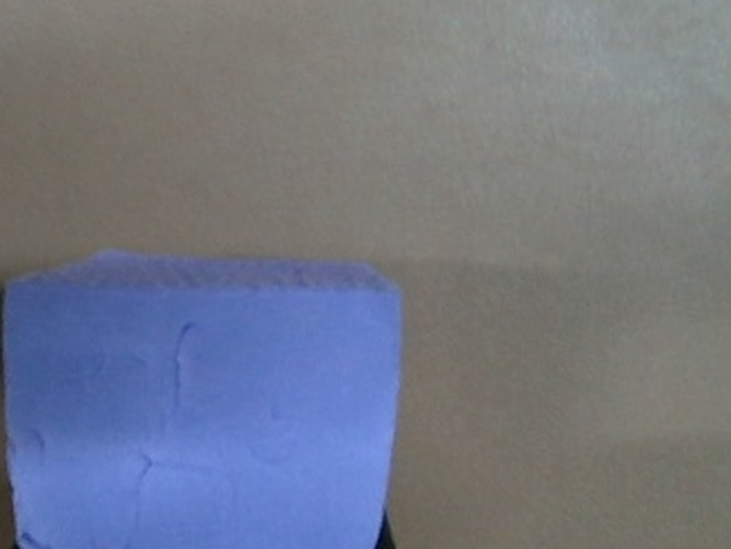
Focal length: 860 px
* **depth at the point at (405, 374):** 9 in
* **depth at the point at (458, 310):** 9 in
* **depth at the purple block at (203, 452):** 5 in
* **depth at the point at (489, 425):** 9 in
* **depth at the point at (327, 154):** 9 in
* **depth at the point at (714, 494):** 9 in
